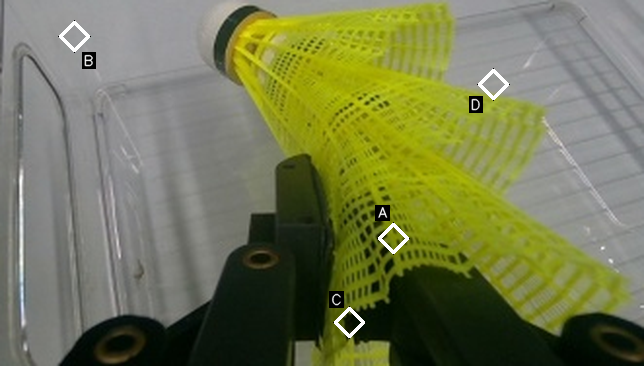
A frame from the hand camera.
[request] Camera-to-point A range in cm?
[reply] 7.3 centimeters or so.
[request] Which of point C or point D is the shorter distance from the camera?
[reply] Point C is closer.
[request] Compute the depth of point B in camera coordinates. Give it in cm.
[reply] I'd estimate 18.6 centimeters.
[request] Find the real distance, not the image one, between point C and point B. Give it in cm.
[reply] About 18.9 centimeters.
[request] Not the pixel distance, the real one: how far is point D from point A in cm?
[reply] 16.2 centimeters
